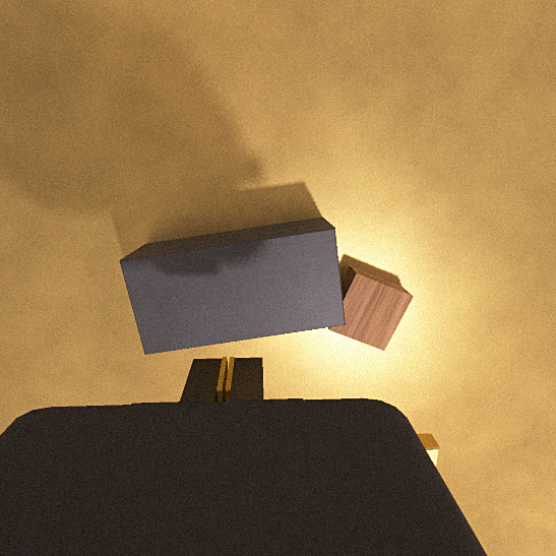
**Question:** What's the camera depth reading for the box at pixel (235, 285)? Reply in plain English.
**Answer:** About 19.8 cm from the camera.

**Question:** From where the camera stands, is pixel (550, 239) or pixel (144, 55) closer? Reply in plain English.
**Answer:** Pixel (144, 55), it seems.

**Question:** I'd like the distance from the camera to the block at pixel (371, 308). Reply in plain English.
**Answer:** The camera is 23.3 cm from the block at pixel (371, 308).

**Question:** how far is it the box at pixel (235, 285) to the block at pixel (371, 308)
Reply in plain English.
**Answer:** Around 8.7 cm, point to point.

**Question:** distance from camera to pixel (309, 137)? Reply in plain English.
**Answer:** 22.3 cm from the camera.

